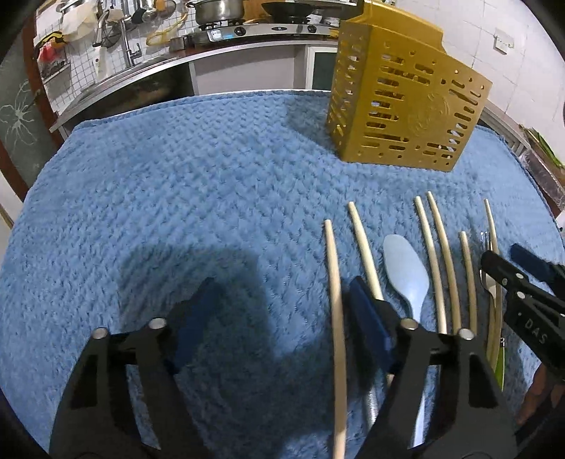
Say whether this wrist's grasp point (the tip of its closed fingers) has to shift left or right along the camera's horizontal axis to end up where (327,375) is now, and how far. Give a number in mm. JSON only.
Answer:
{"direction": "right", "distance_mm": 25}

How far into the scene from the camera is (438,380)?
0.085 m

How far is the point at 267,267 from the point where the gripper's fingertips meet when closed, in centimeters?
1.3

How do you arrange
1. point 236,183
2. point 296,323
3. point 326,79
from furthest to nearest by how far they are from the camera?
point 326,79 → point 236,183 → point 296,323

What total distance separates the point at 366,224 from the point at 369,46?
0.133 m

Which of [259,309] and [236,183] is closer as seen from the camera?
[259,309]

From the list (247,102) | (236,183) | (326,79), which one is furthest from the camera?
(326,79)

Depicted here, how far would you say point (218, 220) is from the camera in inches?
5.94

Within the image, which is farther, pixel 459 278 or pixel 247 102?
pixel 247 102

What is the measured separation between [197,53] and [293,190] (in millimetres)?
844

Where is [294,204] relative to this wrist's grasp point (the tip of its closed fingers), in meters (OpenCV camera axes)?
(0.010, -0.050, 0.030)

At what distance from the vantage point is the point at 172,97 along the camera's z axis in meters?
0.751

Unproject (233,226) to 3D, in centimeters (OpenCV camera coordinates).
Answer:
(-3.4, 0.1, 14.9)

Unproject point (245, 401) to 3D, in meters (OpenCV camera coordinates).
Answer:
(-0.019, 0.092, 0.085)

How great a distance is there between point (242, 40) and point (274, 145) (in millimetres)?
916

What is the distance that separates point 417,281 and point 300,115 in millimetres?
222

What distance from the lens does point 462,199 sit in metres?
0.176

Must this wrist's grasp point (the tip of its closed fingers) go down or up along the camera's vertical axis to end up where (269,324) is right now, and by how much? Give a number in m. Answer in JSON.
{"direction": "down", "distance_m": 0.020}

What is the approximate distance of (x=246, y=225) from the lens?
5.87 inches

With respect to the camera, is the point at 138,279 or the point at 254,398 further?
the point at 138,279

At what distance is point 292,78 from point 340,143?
1.087 m

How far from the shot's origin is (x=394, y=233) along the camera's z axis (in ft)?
0.486

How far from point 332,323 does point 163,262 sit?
114 mm

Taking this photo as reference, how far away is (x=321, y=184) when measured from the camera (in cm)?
17.3

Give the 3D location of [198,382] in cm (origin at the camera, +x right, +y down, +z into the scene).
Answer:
(-4.5, 8.5, 8.9)

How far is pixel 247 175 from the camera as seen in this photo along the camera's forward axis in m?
0.178

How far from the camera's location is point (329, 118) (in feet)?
0.723
